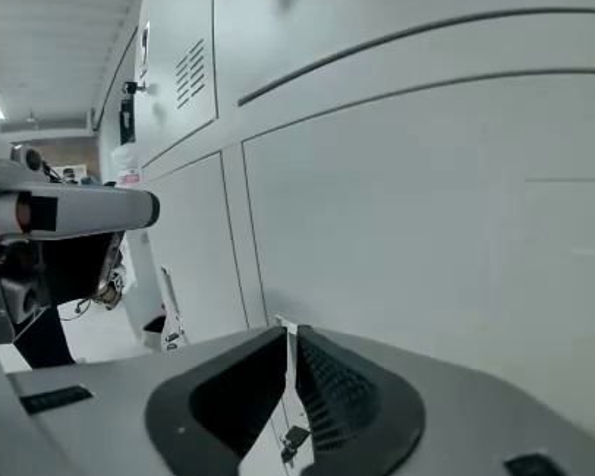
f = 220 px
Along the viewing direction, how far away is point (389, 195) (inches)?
4.2 inches
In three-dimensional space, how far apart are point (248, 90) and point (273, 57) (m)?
0.031 meters
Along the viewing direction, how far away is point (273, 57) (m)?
0.124 meters
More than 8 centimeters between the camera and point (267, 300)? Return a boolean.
True
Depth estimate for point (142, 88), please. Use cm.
27.3 centimeters
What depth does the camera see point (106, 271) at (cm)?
13.6 centimeters
